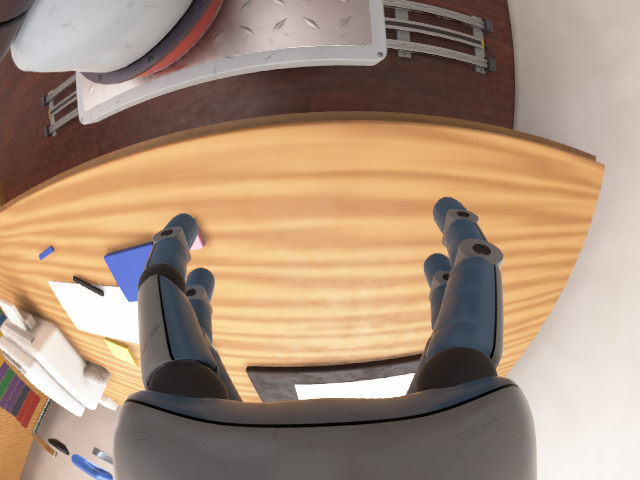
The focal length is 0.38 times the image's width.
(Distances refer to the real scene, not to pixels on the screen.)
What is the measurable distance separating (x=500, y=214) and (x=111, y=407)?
75.50 inches

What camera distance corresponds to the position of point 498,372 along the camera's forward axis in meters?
0.705

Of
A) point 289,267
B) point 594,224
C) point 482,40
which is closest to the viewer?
point 289,267

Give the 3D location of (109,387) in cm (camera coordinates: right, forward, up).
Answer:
(-106.7, 75.3, -74.8)

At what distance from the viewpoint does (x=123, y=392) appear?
2.470 feet

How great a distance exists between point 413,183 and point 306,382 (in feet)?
1.745

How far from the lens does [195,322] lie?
6.0 centimetres

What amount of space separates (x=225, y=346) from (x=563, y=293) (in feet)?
4.377

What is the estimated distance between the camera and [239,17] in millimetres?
145

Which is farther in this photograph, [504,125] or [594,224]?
[504,125]

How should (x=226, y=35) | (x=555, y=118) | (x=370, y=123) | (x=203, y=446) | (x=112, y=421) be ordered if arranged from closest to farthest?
(x=203, y=446) → (x=226, y=35) → (x=370, y=123) → (x=555, y=118) → (x=112, y=421)

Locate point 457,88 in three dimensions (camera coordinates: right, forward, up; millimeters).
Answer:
(643, 870, 709)

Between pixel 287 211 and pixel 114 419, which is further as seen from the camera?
pixel 114 419

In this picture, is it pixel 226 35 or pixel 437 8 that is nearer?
pixel 226 35

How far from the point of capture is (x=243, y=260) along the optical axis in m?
0.402

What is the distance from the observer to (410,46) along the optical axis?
76.1 centimetres

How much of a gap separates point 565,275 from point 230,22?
0.939 meters

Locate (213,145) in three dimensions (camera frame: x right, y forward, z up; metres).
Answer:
(-0.151, 0.309, 0.134)

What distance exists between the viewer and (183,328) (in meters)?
0.052

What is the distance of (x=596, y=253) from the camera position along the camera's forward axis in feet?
1.696

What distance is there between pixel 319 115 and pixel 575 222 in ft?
2.236

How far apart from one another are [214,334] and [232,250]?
0.242 metres

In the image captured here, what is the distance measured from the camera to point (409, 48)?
0.763 meters
